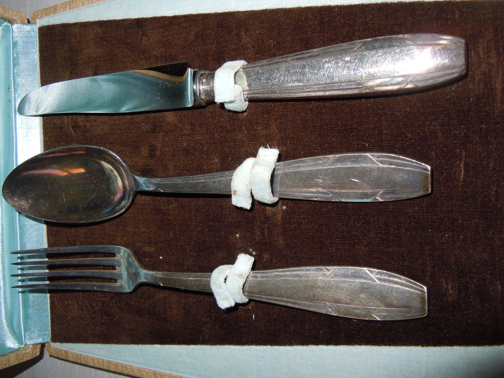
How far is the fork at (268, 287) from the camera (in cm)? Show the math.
Opposite edges: (13, 263), (428, 300)
Physical span across the line of sight ≈ 16.6 cm
Span in pixels = √((428 − 13)² + (300 − 263)²) = 417 px
Focal length ≈ 440 px
Depth = focal length × physical span / span in pixels = 440 × 16.6 / 417 = 17.5 cm
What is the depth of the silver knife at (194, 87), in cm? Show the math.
Opposite edges: (18, 111), (464, 54)
Physical span across the line of sight ≈ 17.5 cm
Span in pixels = √((464 − 18)² + (111 − 54)²) = 450 px
Depth = focal length × physical span / span in pixels = 440 × 17.5 / 450 = 17.1 cm
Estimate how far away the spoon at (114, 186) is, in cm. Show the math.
Opposite edges: (2, 183), (432, 183)
Physical span across the line of sight ≈ 16.9 cm
Span in pixels = 432 − 2 = 430 px
Depth = focal length × physical span / span in pixels = 440 × 16.9 / 430 = 17.3 cm
